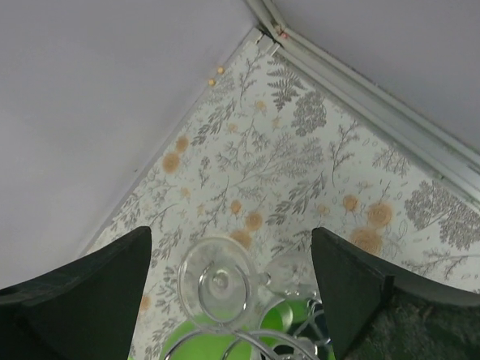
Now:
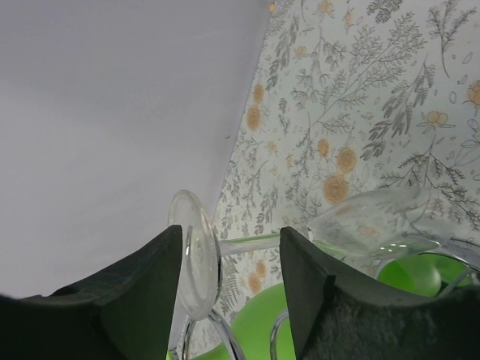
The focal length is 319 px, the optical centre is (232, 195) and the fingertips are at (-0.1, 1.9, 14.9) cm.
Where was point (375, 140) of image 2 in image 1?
[279, 213]
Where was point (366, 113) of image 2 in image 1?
[276, 191]
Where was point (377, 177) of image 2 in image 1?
[276, 240]
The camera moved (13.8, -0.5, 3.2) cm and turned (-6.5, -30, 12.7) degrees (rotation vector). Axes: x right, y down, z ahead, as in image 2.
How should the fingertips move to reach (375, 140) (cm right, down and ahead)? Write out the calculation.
In image 1: (279, 213)
Lens distortion: small
With the camera's turn undone = (279, 213) rotated by (6.5, 30, -12.7) degrees = (483, 140)
Shift in x = 483 − 375 = 108 px
Pixels from centre = 483 − 232 = 251 px
Depth = (focal length × move right − pixels from centre × move ahead) / shift = (319 × 13.8 − 251 × 3.2) / 108 = (4402.2 − 803.2) / 108 = 3599 / 108 = 33.3 cm
Right of the camera ≈ 15.1 cm
Down from the camera ≈ -5.7 cm
From the fingertips = (right, down, depth) − fingertips = (15.1, -5.7, 33.3) − (-0.1, 1.9, 14.9) = (15.2, -7.6, 18.4) cm
Between the fingers? no
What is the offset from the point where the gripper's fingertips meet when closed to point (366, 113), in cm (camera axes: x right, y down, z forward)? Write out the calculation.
In image 1: (276, 191)
Lens distortion: small
With the camera's turn undone = (276, 191) rotated by (6.5, 30, -12.7) degrees = (473, 114)
Shift in x = 473 − 366 = 107 px
Pixels from centre = 473 − 232 = 241 px
Depth = (focal length × move right − pixels from centre × move ahead) / shift = (319 × 13.8 − 241 × 3.2) / 107 = (4402.2 − 771.2) / 107 = 3631 / 107 = 33.9 cm
Right of the camera ≈ 14.4 cm
Down from the camera ≈ -8.8 cm
From the fingertips = (right, down, depth) − fingertips = (14.4, -8.8, 33.9) − (-0.1, 1.9, 14.9) = (14.5, -10.7, 19.0) cm
Between the fingers? no
